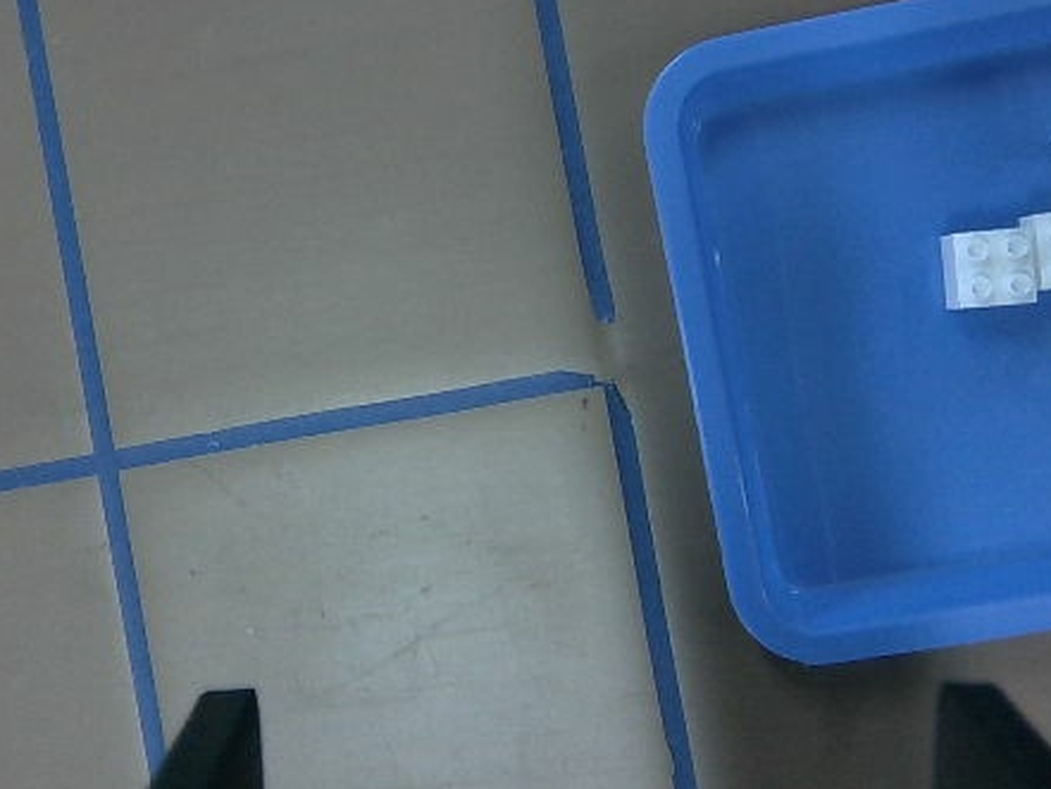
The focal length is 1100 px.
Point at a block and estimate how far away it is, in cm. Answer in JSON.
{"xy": [985, 263], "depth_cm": 46.6}
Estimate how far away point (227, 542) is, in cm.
51.5
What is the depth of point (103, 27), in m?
0.520
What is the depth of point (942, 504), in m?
0.488
